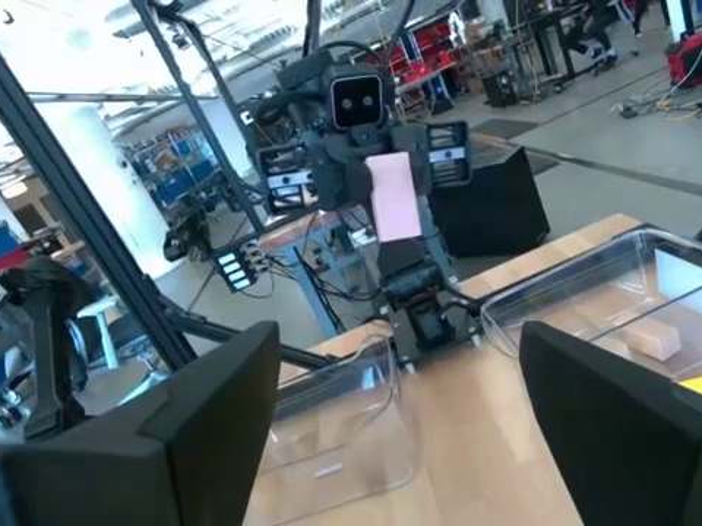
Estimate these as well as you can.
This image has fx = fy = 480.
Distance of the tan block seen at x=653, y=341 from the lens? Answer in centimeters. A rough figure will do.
51 centimeters
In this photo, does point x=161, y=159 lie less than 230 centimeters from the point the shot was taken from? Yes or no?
no
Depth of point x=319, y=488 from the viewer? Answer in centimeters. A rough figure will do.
56 centimeters
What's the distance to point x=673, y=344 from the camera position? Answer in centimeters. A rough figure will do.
50 centimeters
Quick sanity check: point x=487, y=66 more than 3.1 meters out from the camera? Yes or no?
yes
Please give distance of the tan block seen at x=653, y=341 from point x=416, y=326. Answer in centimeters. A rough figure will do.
31 centimeters
